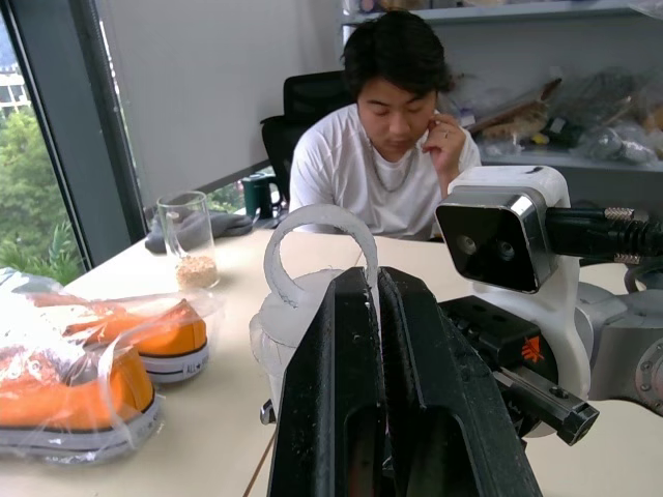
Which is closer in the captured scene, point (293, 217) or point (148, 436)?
point (293, 217)

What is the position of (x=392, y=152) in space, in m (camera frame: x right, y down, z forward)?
(0.137, -0.218, 0.907)

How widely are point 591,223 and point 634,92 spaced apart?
161.7 cm

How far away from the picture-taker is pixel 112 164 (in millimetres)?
941

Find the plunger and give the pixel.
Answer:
[316, 249]

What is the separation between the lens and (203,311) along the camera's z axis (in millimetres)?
407

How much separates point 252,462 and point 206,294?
6.88 inches

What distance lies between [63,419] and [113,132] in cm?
78.5

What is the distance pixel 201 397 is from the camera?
0.380m

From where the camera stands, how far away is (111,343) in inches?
13.08

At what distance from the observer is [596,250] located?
138 mm

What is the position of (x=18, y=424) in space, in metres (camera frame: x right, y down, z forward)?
(-0.241, 0.134, 0.312)

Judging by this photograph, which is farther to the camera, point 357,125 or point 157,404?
point 357,125

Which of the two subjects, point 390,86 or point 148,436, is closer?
point 148,436

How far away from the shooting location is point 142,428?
32.2 cm

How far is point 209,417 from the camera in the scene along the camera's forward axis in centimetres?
35.8

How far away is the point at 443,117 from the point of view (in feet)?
2.849

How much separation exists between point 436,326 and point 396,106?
0.769m
